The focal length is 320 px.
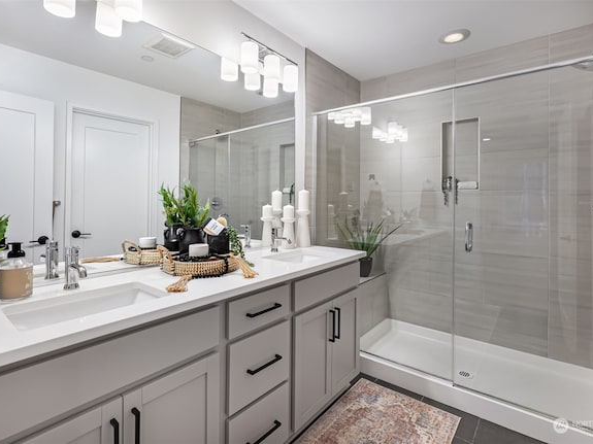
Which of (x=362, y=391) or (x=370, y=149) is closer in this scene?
(x=362, y=391)

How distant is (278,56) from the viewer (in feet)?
7.33

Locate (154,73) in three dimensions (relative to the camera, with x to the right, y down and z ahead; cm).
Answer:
(-70, -73, 158)

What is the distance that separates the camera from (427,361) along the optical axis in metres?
2.29

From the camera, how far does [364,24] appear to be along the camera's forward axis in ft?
7.07

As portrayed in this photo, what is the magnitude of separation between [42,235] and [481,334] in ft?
9.04

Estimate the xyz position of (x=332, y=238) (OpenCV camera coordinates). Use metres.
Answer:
(0.31, 0.14, 2.66)

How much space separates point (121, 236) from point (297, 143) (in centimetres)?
143

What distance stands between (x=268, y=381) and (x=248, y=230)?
1043 mm

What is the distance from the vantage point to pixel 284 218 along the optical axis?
2.23 m

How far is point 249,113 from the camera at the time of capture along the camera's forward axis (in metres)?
2.08

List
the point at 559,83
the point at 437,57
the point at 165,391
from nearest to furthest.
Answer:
the point at 165,391 < the point at 559,83 < the point at 437,57

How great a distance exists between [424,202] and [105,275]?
2240 millimetres

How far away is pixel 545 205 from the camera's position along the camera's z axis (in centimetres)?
212

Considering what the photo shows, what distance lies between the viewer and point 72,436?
813mm

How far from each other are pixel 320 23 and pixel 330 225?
1.47 meters

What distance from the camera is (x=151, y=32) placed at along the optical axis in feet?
5.14

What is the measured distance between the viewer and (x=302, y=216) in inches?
92.7

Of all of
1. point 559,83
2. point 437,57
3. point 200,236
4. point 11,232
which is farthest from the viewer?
point 437,57

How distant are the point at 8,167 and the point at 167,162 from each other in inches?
24.1

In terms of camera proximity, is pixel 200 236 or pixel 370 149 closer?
pixel 200 236

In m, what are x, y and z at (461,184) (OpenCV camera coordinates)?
(1.23, -0.28, 2.35)

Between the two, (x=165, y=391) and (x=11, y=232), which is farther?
(x=11, y=232)
